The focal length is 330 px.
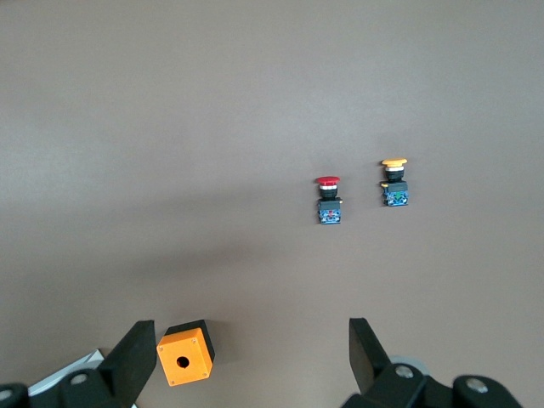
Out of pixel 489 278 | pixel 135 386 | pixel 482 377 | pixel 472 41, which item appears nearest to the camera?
pixel 482 377

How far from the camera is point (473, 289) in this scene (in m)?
0.593

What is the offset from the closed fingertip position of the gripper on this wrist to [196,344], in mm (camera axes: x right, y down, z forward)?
(-118, 173, 383)

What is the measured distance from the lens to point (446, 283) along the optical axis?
592mm

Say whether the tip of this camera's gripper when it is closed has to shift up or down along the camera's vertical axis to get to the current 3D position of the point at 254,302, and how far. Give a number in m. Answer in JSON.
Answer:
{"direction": "down", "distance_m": 0.117}

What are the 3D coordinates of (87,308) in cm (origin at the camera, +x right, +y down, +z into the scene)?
(-34.4, 19.1, 60.4)

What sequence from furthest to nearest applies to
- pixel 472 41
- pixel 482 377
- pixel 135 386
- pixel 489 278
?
pixel 489 278, pixel 472 41, pixel 135 386, pixel 482 377

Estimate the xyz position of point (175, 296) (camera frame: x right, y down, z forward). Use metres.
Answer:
(-0.180, 0.166, 0.600)

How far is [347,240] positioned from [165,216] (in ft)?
1.060

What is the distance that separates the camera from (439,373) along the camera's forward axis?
621mm

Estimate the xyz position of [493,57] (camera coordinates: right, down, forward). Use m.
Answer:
(0.357, -0.241, 0.530)

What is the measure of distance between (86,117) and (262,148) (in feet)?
0.989

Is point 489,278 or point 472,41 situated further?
point 489,278

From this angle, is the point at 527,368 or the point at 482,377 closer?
the point at 482,377

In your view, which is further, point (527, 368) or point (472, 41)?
point (527, 368)

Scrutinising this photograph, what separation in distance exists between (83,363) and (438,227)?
67.9 centimetres

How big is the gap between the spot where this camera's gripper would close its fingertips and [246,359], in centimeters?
51.3

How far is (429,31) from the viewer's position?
0.524 m

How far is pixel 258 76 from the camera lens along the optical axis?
53.8 centimetres

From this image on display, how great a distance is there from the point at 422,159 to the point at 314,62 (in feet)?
0.799

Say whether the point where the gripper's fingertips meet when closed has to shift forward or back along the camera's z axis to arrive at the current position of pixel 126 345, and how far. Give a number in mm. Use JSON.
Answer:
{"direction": "back", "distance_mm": 40}

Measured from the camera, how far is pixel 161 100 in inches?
21.47

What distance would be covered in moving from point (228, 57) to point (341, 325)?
20.04 inches

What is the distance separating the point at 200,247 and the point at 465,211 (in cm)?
47.0

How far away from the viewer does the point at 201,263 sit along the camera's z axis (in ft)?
1.934

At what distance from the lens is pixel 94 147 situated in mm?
559

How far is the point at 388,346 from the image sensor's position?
2.009 feet
